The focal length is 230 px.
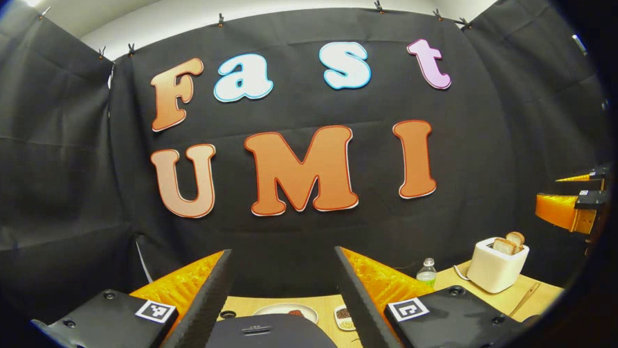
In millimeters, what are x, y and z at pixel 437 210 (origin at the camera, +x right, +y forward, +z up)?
(465, 690, -154)

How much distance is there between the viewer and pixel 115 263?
1.986ft

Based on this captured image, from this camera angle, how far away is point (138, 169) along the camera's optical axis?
31.40 inches

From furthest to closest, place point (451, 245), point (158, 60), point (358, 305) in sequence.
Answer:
point (158, 60)
point (451, 245)
point (358, 305)

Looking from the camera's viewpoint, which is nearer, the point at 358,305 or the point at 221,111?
the point at 358,305

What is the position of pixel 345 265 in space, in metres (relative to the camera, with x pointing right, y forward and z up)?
(0.023, 0.121, -0.062)

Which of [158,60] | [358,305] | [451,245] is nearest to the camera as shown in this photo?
[358,305]

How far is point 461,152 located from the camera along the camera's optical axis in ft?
2.280

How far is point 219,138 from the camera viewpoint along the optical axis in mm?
762

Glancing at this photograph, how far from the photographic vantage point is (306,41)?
732mm

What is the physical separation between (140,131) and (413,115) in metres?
1.170

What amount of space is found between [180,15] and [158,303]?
1.396 meters

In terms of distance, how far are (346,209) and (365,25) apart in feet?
2.745

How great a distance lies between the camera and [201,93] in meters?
0.772

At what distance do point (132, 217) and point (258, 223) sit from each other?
0.654 metres

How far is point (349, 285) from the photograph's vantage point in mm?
112

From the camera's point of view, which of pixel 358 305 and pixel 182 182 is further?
pixel 182 182

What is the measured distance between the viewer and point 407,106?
0.701 m

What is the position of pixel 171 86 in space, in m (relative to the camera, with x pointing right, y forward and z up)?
(-0.612, 0.777, 0.444)

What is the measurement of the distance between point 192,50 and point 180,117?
38.2cm

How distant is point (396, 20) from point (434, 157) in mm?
688

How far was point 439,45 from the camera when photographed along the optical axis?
707 mm
